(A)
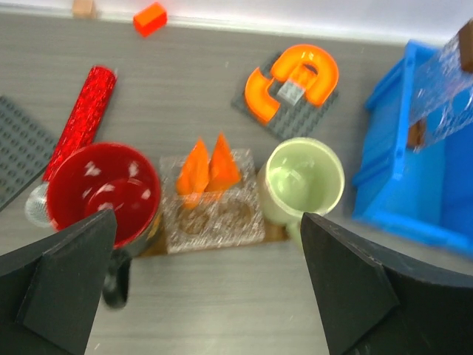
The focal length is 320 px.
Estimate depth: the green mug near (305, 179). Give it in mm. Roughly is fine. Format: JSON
{"value_mm": 421}

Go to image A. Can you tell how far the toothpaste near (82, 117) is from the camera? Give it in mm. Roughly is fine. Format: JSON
{"value_mm": 416}

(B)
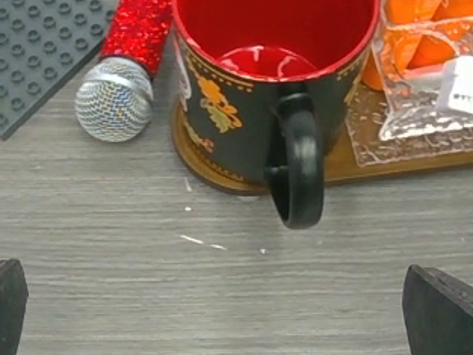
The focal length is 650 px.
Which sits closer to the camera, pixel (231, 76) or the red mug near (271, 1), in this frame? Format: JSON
{"value": "pixel (231, 76)"}

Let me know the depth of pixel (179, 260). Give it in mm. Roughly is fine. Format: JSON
{"value_mm": 407}

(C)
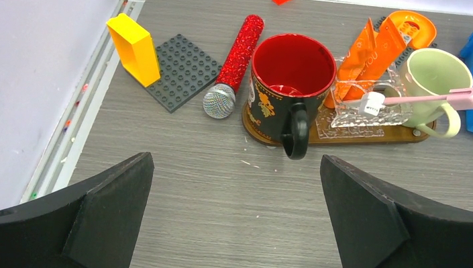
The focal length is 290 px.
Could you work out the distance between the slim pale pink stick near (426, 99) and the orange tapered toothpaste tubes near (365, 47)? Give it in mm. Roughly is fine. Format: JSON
{"value_mm": 93}

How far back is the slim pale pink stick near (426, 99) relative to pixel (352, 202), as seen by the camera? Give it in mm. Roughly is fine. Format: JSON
{"value_mm": 223}

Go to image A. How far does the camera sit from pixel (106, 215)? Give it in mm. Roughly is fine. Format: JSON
{"value_mm": 134}

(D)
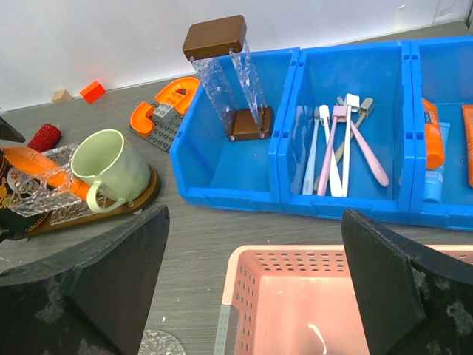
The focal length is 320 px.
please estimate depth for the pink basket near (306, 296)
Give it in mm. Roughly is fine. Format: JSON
{"value_mm": 386}

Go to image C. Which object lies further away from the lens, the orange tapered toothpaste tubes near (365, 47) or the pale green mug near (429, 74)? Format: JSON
{"value": "pale green mug"}

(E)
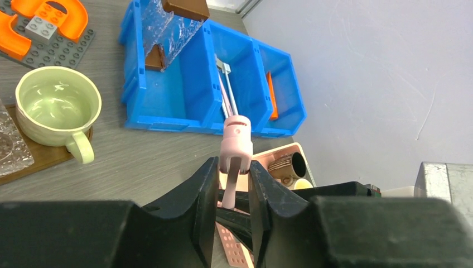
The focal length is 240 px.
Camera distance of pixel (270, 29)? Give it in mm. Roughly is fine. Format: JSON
{"value_mm": 802}

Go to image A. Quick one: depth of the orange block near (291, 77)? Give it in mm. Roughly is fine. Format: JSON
{"value_mm": 495}

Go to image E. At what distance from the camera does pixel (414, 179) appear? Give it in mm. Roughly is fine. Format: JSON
{"value_mm": 613}

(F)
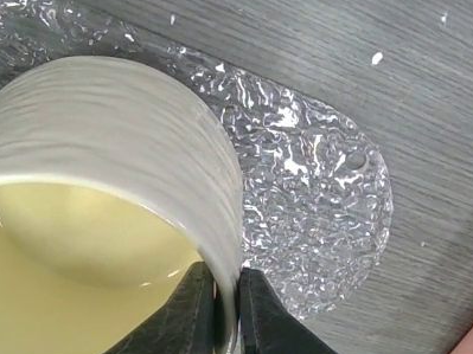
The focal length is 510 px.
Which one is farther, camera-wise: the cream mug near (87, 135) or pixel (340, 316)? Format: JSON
{"value": "pixel (340, 316)"}

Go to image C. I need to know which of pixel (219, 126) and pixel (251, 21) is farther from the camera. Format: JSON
{"value": "pixel (251, 21)"}

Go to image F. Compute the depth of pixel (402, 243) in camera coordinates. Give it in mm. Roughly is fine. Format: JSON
{"value_mm": 242}

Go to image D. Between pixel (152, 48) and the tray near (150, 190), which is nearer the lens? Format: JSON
{"value": "tray near (150, 190)"}

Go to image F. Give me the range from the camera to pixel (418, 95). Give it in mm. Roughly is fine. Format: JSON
{"value_mm": 214}

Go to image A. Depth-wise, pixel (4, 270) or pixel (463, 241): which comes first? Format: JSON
{"value": "pixel (4, 270)"}

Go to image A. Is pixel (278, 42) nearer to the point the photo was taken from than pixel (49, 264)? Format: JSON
{"value": false}

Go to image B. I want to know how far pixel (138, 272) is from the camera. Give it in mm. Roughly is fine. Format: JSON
{"value_mm": 402}

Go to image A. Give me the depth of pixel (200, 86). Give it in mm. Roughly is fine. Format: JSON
{"value_mm": 499}

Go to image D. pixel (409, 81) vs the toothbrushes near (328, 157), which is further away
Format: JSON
{"value": "toothbrushes near (328, 157)"}

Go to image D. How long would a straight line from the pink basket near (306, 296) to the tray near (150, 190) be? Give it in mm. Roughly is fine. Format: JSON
{"value_mm": 294}

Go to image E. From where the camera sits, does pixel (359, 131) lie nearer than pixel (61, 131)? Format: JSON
{"value": false}

